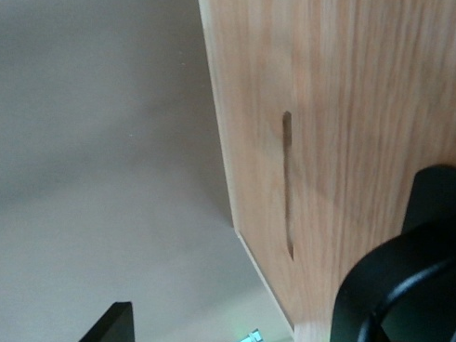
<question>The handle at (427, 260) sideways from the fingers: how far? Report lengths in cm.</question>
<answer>6.0 centimetres to the right</answer>
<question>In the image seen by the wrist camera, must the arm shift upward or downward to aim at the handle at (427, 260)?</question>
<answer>up</answer>
